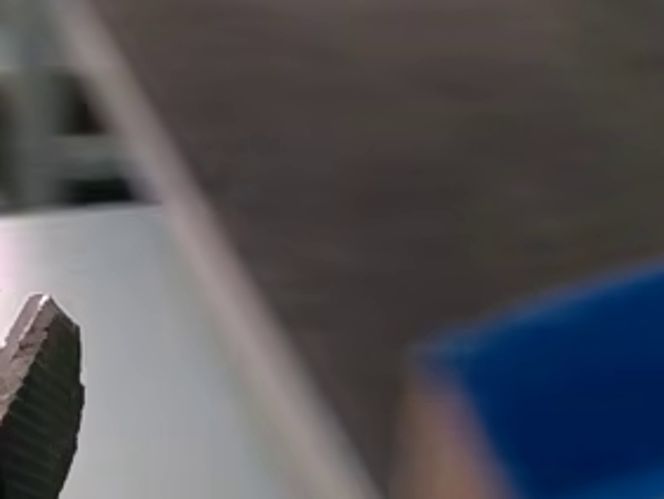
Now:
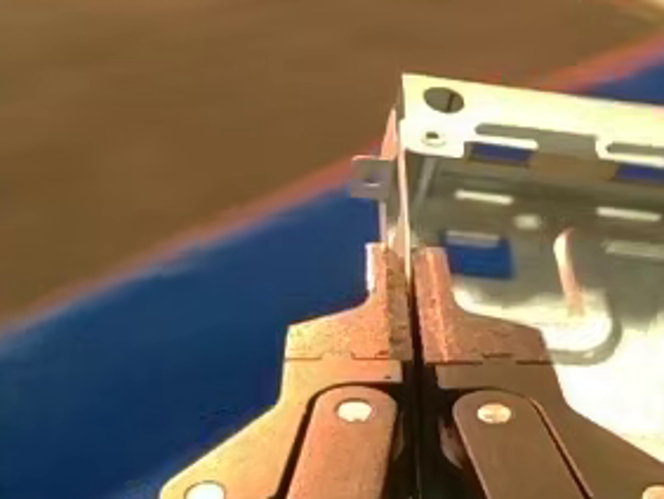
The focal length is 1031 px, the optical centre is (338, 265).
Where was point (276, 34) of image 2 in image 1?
[633, 99]
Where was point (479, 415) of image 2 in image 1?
on the gripper
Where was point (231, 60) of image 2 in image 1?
[593, 116]
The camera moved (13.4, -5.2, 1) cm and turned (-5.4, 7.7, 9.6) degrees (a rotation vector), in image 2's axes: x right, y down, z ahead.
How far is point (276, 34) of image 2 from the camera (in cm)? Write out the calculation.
Same point in image 1: (633, 99)
Lens distortion: small
Corrected for the turn = (633, 99) rotated by (5.4, -7.7, -9.6) degrees = (454, -32)
Parallax in x = 454 - 276 = 178 px
Pixels from centre = 454 - 338 = 116 px
Depth = (focal length · move right - pixels from centre · move ahead) / parallax = (1031 · 13.4 - 116 · 1) / 178 = (13815.4 - 116) / 178 = 13699.4 / 178 = 77.0 cm
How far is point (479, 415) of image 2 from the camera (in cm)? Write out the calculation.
Same point in image 1: it moves with the camera, so can't triangulate
Depth ≈ 11.3 cm
